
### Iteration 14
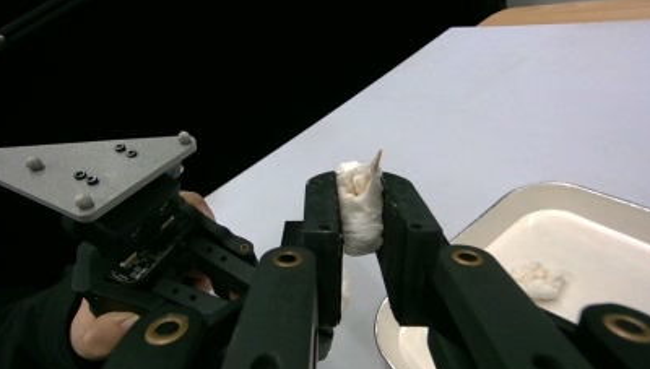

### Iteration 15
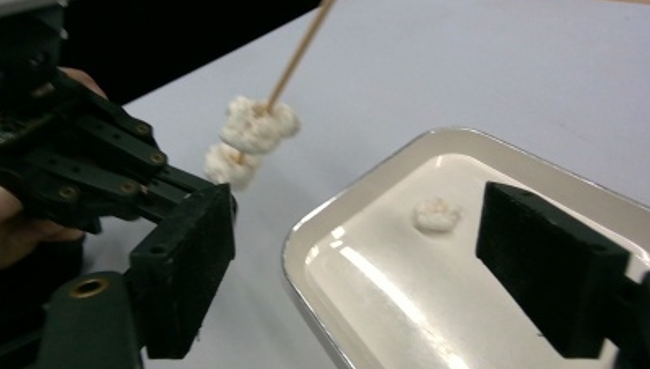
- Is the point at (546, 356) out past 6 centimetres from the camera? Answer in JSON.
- {"answer": true}
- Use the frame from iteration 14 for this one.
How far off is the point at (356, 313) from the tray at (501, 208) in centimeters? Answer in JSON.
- {"answer_cm": 12}
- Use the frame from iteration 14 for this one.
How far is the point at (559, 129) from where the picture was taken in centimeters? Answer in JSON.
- {"answer_cm": 28}
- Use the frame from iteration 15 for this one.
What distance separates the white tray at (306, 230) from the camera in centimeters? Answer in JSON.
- {"answer_cm": 21}
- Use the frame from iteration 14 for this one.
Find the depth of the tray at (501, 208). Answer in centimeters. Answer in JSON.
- {"answer_cm": 22}
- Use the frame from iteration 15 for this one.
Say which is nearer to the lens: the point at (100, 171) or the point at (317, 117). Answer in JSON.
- {"answer": "point at (100, 171)"}
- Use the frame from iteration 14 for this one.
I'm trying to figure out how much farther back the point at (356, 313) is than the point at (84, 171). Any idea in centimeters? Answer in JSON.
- {"answer_cm": 9}
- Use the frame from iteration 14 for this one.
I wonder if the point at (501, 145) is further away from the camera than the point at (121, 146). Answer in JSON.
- {"answer": true}
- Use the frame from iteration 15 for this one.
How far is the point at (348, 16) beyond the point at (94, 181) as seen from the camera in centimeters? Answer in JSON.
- {"answer_cm": 30}
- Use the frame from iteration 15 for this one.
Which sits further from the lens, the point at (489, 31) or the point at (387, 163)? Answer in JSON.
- {"answer": "point at (489, 31)"}
